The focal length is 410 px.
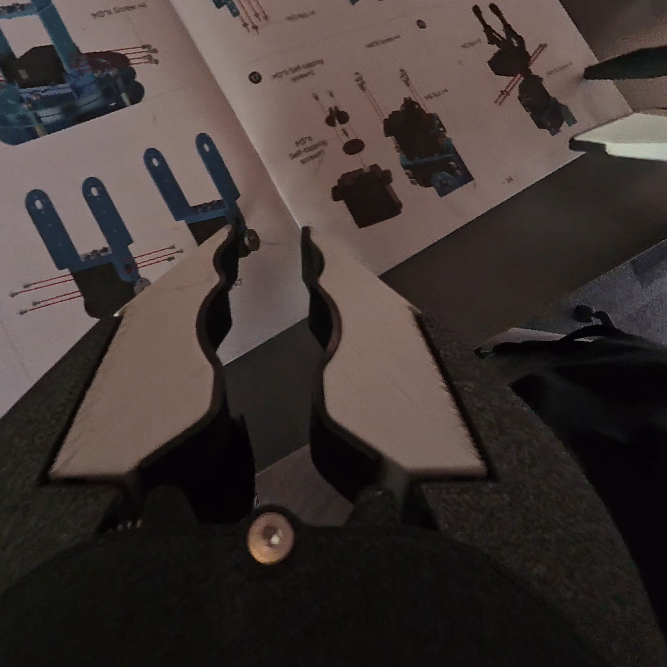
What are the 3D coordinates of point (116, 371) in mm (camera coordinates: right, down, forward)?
(-42, 7, 76)

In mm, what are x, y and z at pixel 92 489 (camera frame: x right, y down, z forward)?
(-36, 23, 60)

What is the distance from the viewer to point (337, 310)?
9.7 cm

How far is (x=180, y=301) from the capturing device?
9.3 cm

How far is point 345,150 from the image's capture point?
0.165 metres

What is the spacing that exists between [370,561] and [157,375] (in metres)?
0.047

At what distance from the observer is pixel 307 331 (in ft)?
0.511

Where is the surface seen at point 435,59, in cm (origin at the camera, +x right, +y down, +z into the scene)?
(4.8, -13.2, 18.9)

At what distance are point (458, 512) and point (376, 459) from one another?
13mm

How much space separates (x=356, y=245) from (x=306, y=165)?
3.8 centimetres

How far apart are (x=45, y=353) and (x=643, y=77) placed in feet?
0.977

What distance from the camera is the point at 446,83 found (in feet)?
0.623

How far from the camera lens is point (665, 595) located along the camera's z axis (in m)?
0.197

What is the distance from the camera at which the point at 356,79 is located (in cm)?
17.0

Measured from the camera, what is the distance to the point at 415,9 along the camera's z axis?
0.614ft

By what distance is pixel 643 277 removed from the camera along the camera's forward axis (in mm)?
1866
